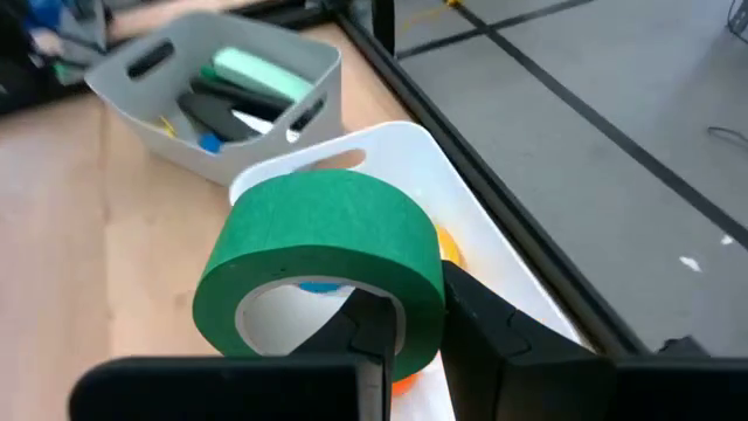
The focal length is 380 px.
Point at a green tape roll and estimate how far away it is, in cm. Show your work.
Position in the image: (323, 226)
Endpoints: (213, 252), (442, 285)
Span in pixels = sqrt((442 - 213)**2 + (285 - 252)**2) = 231 px
Actual span ~ 5.1 cm
Depth = focal length * actual span / span in pixels = 380 * 5.1 / 231 = 8.4 cm
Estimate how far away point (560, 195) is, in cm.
142.4
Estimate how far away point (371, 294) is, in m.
0.082
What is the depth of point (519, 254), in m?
0.291
